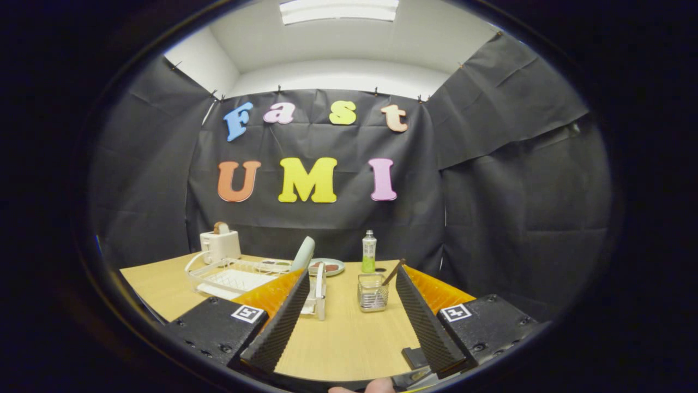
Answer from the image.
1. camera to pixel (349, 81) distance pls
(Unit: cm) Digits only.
121
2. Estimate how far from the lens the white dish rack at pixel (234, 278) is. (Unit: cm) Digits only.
45
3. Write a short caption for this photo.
Gripper facing a tabletop beneath colourful wall letters
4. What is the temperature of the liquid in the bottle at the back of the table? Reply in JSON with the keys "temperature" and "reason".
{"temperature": null, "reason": "The photo can't show how warm or cold the liquid is."}
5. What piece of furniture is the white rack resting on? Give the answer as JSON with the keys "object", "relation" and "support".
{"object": "white rack", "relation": "on", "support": "wooden table"}
